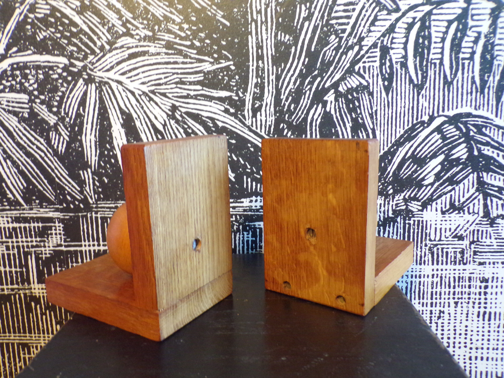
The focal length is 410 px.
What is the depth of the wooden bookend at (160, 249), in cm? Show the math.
Edges: (157, 140), (156, 340)
Physical span ≈ 17.4 cm
Span in the image = sqrt((157 - 156)^2 + (340 - 140)^2) = 200 px
Depth = focal length * physical span / span in the image = 410 * 17.4 / 200 = 35.7 cm
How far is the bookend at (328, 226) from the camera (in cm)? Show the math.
Edges: (339, 139), (339, 309)
Physical span ≈ 16.4 cm
Span in the image = 309 - 139 = 170 px
Depth = focal length * physical span / span in the image = 410 * 16.4 / 170 = 39.6 cm
